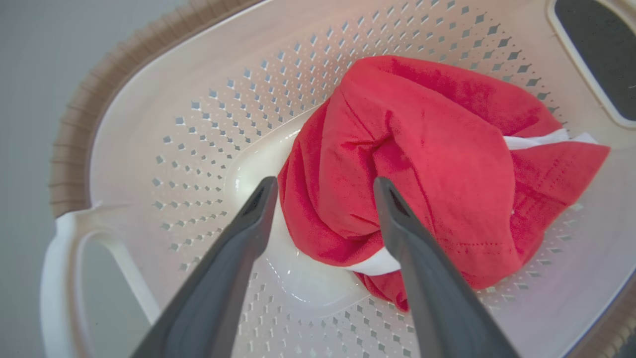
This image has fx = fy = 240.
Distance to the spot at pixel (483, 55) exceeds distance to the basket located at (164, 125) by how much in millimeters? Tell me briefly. Around 58 millimetres, I think.
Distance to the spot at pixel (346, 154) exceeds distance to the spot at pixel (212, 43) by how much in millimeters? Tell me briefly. Around 25 millimetres, I think.
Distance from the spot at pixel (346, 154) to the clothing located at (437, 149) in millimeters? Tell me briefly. Best guess: 48 millimetres.
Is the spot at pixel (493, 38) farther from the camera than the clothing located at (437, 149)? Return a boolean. True
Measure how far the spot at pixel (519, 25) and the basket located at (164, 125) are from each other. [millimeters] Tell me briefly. I get 239 millimetres.
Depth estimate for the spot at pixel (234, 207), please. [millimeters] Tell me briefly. Its depth is about 228 millimetres.
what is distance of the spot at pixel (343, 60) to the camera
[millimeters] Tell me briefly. Roughly 194 millimetres from the viewpoint.
